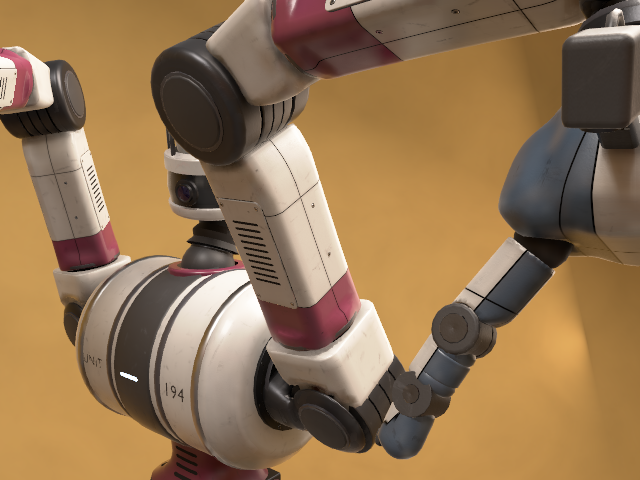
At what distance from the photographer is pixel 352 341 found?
22.35 inches

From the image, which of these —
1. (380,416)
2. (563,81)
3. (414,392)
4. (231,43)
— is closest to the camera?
(563,81)

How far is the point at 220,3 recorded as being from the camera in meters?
2.108

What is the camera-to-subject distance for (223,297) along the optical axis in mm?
672

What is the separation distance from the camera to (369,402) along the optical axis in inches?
23.10

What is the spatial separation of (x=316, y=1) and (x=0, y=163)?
191.1 cm

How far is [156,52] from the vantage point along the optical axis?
205.6 centimetres

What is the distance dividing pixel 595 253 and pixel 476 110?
6.754ft

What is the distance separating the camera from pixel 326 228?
21.09 inches

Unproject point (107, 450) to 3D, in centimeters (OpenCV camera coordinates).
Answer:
(-67.5, 66.8, 187.6)

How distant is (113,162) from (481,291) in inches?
75.82

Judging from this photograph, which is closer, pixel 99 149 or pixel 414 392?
pixel 414 392

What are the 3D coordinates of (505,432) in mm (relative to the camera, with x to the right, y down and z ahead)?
(644, 669, 2053)

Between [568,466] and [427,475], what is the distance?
20.08 inches

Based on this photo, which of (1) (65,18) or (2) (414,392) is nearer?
(2) (414,392)

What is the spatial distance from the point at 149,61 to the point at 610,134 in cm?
206.6

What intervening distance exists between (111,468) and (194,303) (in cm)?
144.8

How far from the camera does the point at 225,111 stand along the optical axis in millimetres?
426

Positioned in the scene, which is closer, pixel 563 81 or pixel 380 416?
pixel 563 81

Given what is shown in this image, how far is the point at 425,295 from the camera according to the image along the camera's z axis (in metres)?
2.075

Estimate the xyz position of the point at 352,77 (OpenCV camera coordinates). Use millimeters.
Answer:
(118, -588, 2140)

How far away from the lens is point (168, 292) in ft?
2.351

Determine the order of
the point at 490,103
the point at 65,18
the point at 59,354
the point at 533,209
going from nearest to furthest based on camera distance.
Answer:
the point at 533,209 < the point at 59,354 < the point at 65,18 < the point at 490,103
